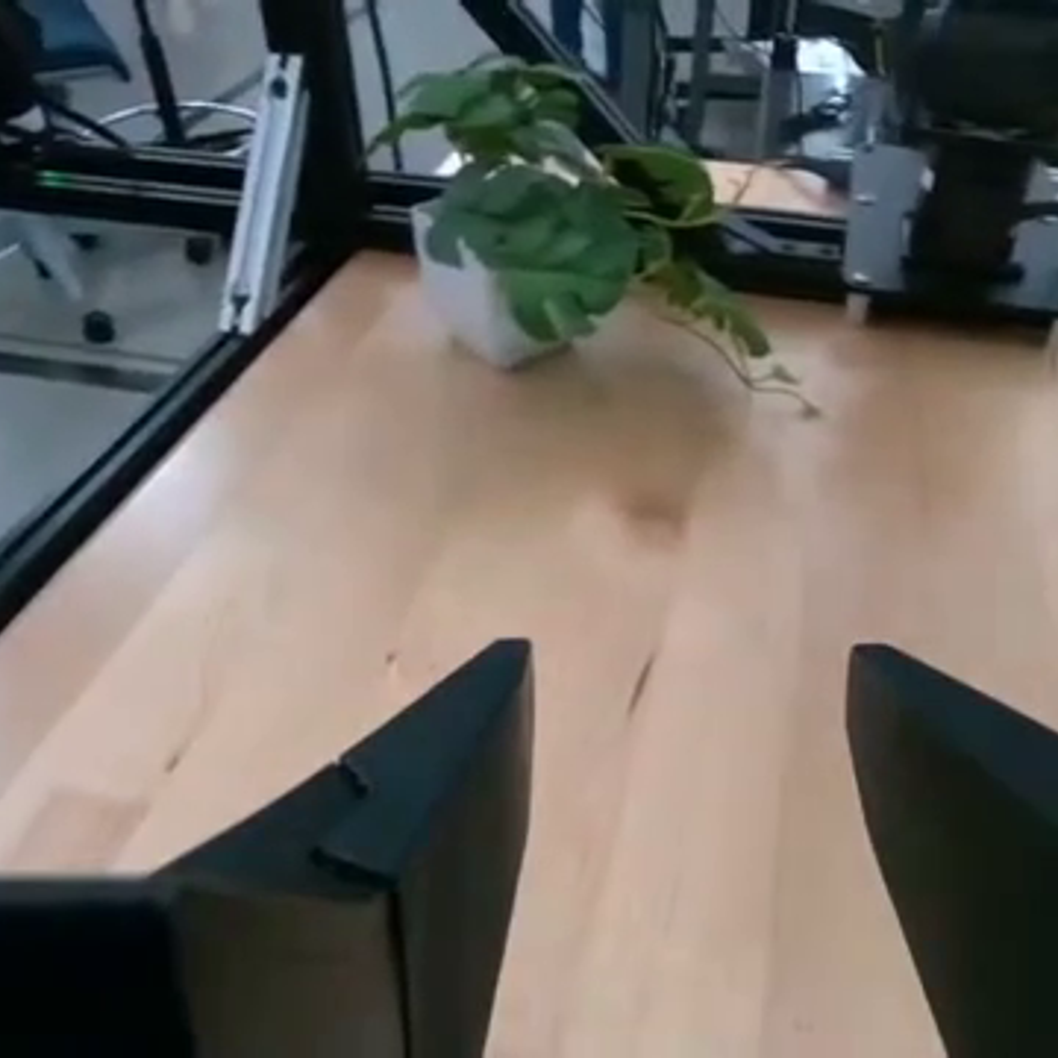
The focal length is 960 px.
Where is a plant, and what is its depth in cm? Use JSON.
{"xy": [580, 221], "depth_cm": 38.7}
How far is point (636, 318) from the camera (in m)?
0.507
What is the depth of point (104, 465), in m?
0.409
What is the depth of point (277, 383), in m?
0.460
